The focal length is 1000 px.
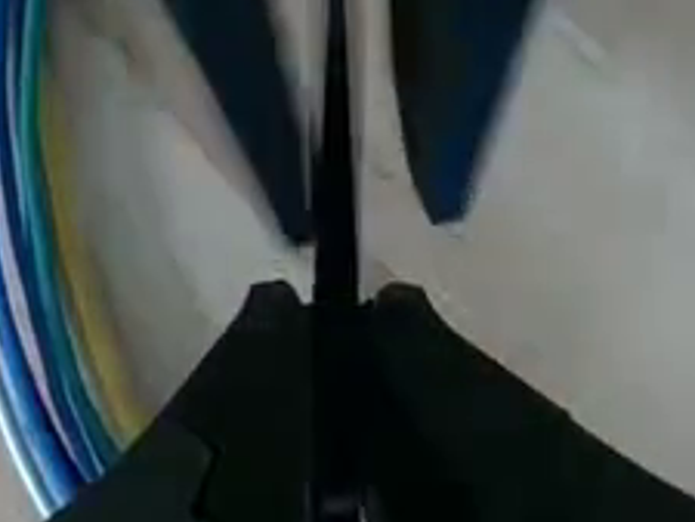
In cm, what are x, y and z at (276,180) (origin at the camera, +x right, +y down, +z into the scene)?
(-0.8, -0.9, 10.6)

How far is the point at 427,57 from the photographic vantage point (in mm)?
98

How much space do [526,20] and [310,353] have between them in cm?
3.9

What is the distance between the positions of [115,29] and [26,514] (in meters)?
0.075

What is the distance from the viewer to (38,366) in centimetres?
14.3

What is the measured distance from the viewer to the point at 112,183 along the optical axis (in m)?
0.149

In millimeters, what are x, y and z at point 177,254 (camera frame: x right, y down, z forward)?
(-26, -1, 148)

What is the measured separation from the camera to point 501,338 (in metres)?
0.144

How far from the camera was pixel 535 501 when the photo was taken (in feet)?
0.213

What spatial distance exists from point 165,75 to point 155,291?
0.033 metres

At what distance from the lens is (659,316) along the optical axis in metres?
0.141

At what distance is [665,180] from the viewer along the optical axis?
0.141 meters

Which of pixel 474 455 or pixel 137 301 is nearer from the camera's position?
pixel 474 455

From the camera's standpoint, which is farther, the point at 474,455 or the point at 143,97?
the point at 143,97

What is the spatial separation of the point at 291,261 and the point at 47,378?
0.128 ft

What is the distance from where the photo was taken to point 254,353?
3.37 inches

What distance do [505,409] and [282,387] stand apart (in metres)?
0.017

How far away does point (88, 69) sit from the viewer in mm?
149

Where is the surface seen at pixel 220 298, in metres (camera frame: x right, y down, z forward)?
(-0.019, 0.005, 0.147)

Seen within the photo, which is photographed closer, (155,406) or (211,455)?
(211,455)

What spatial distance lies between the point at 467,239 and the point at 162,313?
0.150 ft
